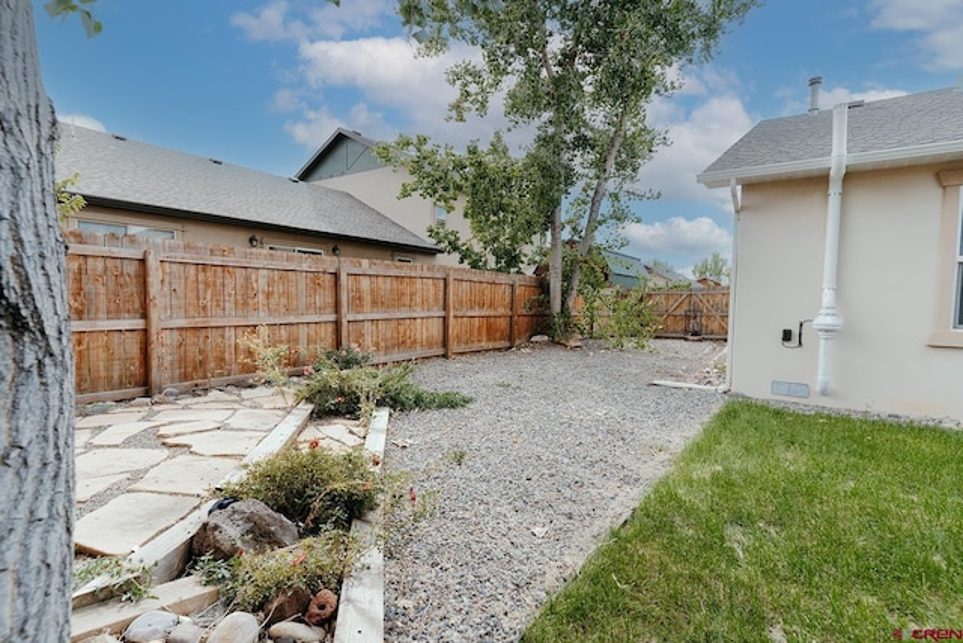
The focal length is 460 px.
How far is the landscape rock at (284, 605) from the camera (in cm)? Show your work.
Endpoints: (263, 610), (311, 598)
Real size ≈ 18.5 cm
Apparent size = sqrt((311 - 263)^2 + (610 - 598)^2) = 49 px
Depth = focal length * real size / apparent size = 460 * 18.5 / 49 = 173.7 cm
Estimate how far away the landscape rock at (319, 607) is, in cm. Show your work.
Endpoints: (329, 589), (313, 625)
Real size ≈ 14.5 cm
Apparent size = sqrt((329 - 313)^2 + (625 - 589)^2) = 39 px
Depth = focal length * real size / apparent size = 460 * 14.5 / 39 = 171.0 cm
